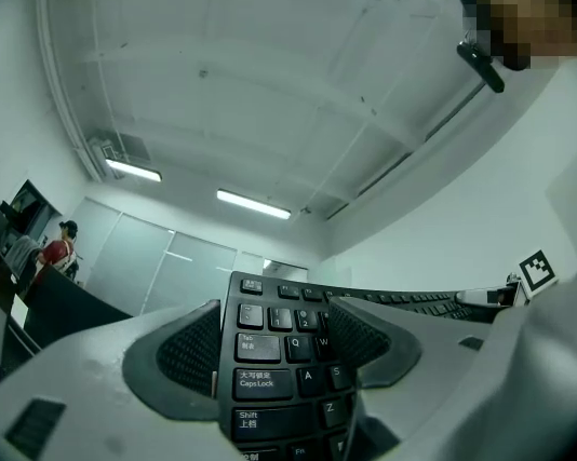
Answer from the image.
the point at (251,279) depth value = 0.1 meters
the point at (138,151) depth value = 2.4 meters
the point at (212,251) depth value = 2.6 meters
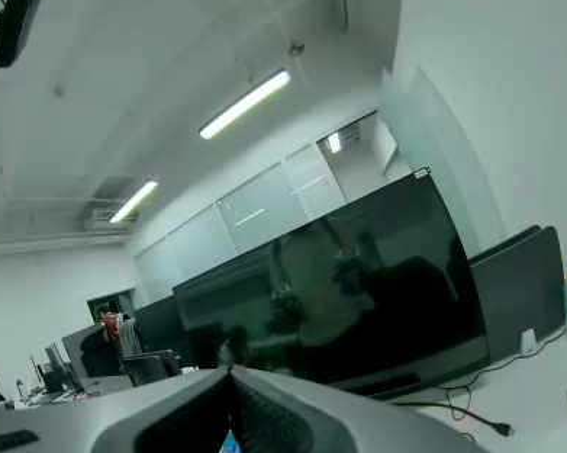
the point at (128,219) depth value = 3.7 meters
the point at (374,379) depth value = 0.3 meters
the point at (257,323) depth value = 0.4 meters
